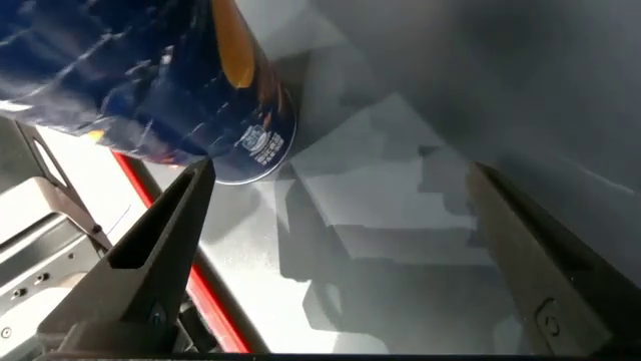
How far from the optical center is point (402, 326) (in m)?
0.169

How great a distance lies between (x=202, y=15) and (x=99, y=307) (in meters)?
0.073

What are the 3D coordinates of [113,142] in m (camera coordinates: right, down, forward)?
(-0.064, -0.012, 0.101)

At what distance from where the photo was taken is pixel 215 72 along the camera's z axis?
10.0 centimetres

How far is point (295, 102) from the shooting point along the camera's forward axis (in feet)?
0.666

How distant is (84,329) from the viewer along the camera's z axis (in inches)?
2.37

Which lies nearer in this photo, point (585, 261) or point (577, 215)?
point (585, 261)

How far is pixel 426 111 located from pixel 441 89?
0.016m

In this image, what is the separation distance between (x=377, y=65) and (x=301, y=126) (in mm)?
59

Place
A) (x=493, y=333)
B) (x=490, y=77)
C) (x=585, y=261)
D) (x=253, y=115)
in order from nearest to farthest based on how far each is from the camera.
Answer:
(x=585, y=261) < (x=253, y=115) < (x=493, y=333) < (x=490, y=77)

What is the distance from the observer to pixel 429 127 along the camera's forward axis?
18.7 centimetres

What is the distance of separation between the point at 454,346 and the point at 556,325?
0.331ft

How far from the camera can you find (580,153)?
172 mm

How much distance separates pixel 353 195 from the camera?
7.33 inches

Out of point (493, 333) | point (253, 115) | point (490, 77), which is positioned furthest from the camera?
point (490, 77)

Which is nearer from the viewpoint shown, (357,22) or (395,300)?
(395,300)

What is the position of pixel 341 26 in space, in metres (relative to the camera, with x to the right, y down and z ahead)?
(0.014, -0.098, 0.209)

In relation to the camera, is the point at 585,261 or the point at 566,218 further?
the point at 566,218

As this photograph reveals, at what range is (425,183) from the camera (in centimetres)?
18.2

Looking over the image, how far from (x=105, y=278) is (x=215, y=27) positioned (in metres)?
0.071

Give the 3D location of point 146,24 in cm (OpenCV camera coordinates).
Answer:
(-3.8, -3.5, 7.3)

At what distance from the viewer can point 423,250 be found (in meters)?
0.175

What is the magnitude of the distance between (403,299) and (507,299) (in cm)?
5.2
